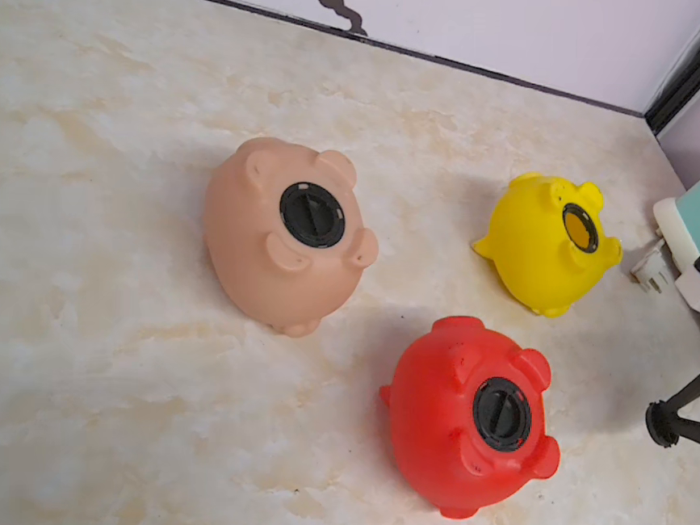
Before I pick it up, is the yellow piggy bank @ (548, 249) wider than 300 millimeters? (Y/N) N
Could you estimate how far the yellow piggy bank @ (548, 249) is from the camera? 45.7 centimeters
